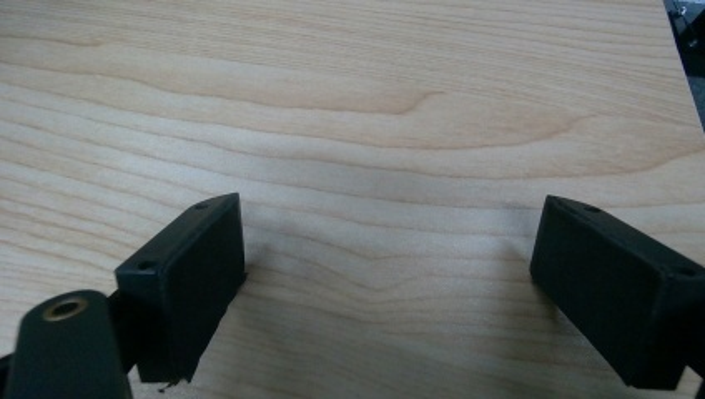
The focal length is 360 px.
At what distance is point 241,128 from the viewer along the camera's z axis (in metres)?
0.124

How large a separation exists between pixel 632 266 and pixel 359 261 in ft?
0.202

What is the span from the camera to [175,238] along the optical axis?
6.8 cm

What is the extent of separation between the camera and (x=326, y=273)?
10.1 cm

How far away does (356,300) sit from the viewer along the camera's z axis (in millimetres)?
97

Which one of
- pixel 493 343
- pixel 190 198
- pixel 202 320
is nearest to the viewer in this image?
pixel 202 320

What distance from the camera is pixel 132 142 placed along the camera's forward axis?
0.122 m

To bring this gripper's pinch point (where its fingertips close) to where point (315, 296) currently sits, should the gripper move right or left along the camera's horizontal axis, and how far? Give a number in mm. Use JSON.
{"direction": "left", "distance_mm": 19}

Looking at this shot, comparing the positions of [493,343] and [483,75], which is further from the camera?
[483,75]

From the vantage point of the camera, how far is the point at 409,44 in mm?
143

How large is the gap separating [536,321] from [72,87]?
17.5 cm

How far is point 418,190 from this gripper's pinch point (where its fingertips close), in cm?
1.6

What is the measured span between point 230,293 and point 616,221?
0.087 meters

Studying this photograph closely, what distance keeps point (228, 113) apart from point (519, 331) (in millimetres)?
114

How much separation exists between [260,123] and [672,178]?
13.6 centimetres

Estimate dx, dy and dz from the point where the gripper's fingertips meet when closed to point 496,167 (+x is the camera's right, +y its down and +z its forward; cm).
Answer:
(3.8, -1.9, 0.4)

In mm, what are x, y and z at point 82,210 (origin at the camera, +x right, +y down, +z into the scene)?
(-83, 3, 111)

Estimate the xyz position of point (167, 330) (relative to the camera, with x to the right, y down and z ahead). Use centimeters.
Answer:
(-3.1, 2.2, 6.1)

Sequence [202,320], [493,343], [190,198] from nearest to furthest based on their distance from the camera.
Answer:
1. [202,320]
2. [493,343]
3. [190,198]

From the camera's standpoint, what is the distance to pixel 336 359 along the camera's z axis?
3.56 inches

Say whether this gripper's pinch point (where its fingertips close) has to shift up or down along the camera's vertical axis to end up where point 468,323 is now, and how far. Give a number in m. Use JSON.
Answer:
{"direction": "down", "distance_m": 0.024}

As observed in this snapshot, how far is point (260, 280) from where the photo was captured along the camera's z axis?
100mm

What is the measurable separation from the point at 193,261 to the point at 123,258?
51mm

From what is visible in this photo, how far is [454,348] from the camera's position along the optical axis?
91 millimetres

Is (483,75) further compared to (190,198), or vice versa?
(483,75)

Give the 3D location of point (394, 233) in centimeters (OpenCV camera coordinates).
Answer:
(1.3, 1.0, 10.6)
